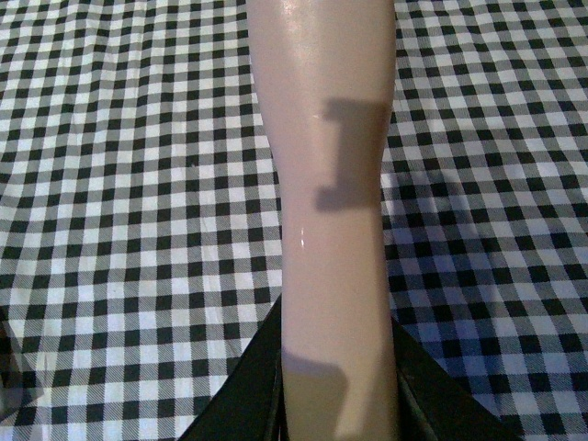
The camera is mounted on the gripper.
In camera coordinates, the brush handle at (331, 230) has a depth of 76 mm.
In this photo, of the point at (15, 199) and the point at (581, 217), the one closer to the camera is the point at (581, 217).
From the lens, the point at (562, 61) is about 275 mm away.
Depth comparison of the point at (435, 97) and the point at (137, 325): the farther is the point at (435, 97).
The camera is separated from the point at (70, 104) by 295 mm.
